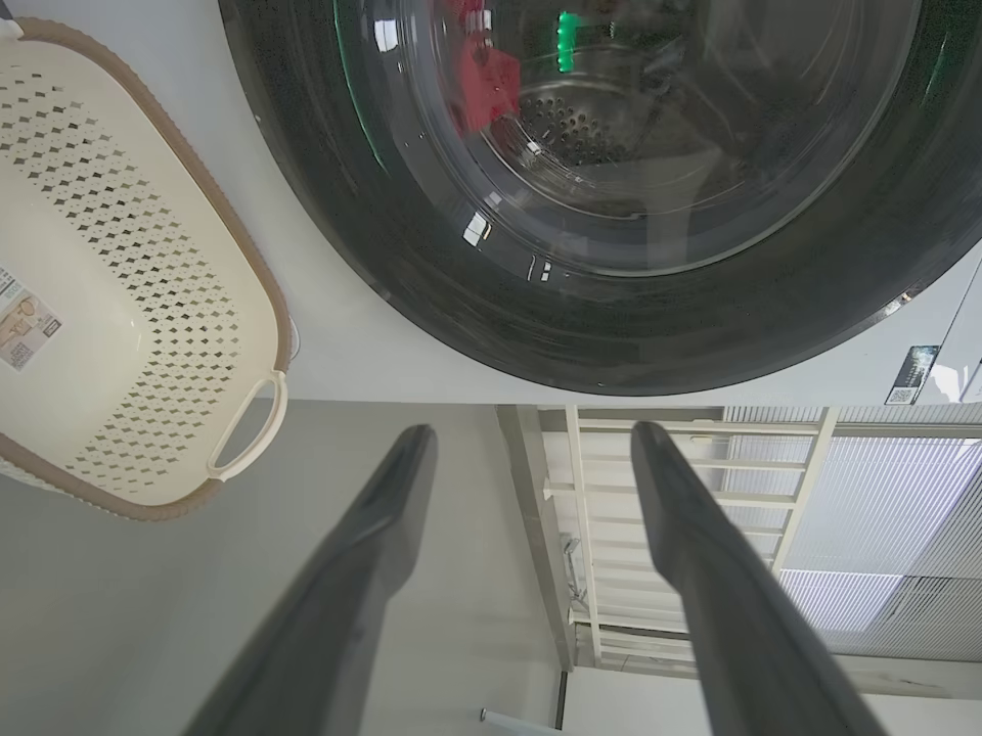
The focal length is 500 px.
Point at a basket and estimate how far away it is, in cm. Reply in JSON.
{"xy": [84, 338], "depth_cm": 40.8}
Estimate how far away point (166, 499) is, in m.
0.344
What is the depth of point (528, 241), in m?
0.390
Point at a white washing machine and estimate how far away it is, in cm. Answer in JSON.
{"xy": [693, 202], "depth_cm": 36.4}
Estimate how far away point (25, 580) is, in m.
0.366
